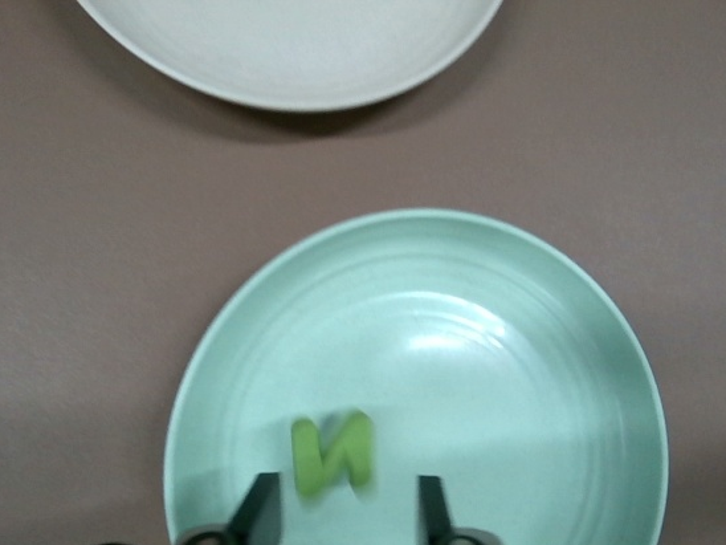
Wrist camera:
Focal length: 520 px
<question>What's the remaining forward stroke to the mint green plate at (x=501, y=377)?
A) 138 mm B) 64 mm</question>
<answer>B)</answer>
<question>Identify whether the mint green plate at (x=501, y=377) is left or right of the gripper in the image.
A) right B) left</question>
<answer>A)</answer>
